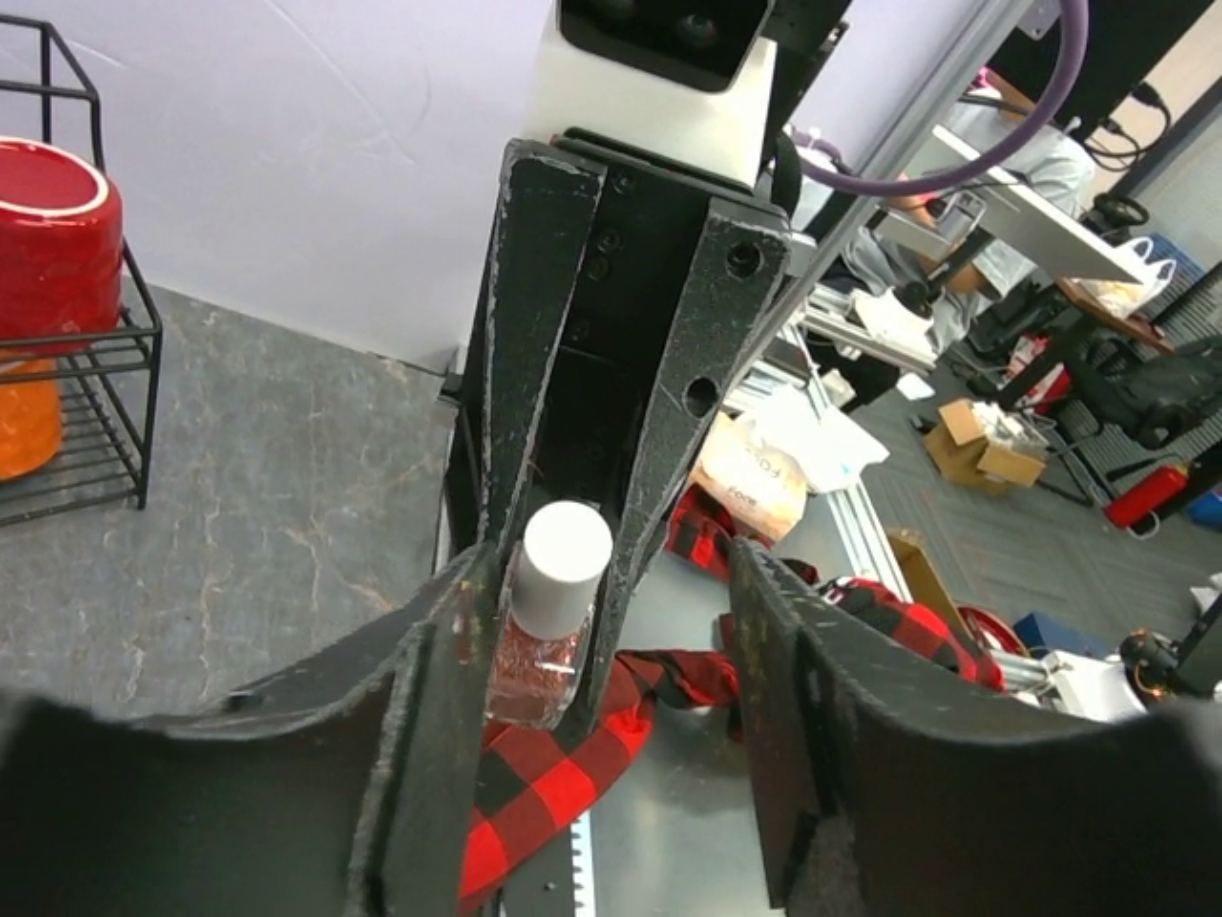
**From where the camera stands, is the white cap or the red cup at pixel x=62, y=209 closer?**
the white cap

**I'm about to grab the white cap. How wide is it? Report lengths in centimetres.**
1.5 centimeters

